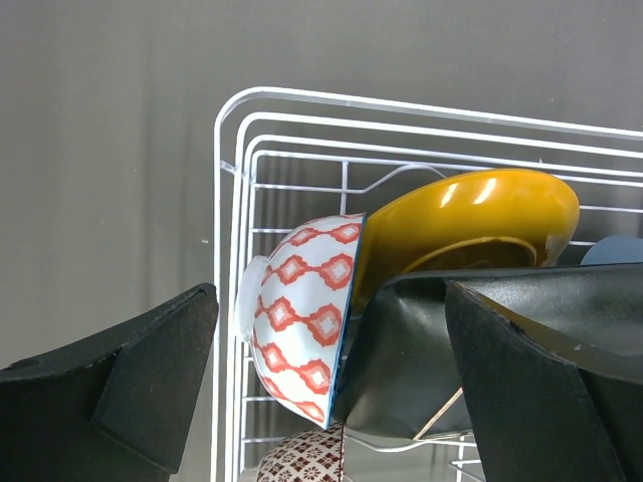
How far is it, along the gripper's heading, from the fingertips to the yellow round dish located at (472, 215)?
roughly 2 inches
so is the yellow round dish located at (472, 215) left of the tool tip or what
no
